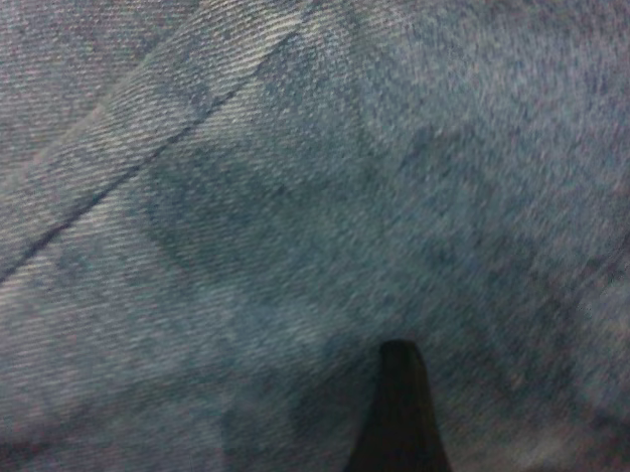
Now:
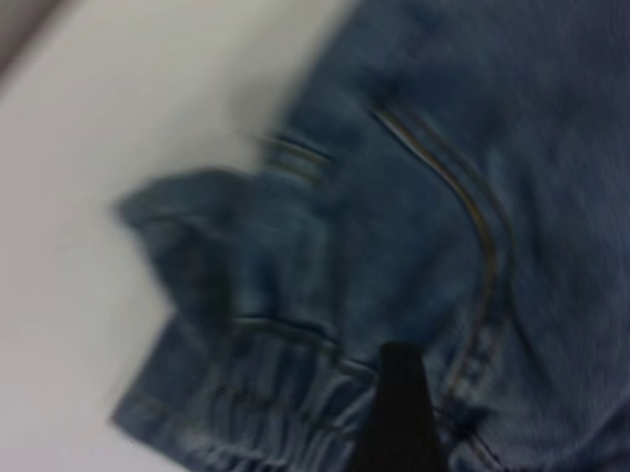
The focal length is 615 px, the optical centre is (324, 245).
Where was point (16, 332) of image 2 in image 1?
out of view
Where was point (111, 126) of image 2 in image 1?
out of view
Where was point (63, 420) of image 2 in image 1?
out of view
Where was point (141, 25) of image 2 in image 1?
out of view
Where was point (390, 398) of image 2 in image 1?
on the gripper
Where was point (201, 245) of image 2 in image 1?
out of view
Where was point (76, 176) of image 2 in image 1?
out of view
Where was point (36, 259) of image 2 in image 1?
out of view
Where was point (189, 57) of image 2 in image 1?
out of view
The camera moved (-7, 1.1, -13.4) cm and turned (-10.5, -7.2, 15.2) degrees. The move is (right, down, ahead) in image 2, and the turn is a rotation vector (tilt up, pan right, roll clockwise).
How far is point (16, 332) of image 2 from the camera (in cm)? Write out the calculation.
Same point in image 1: out of view, so can't triangulate
Estimated depth ≈ 26.6 cm
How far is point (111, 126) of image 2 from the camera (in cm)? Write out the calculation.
Same point in image 1: out of view, so can't triangulate
Estimated depth ≈ 26.3 cm
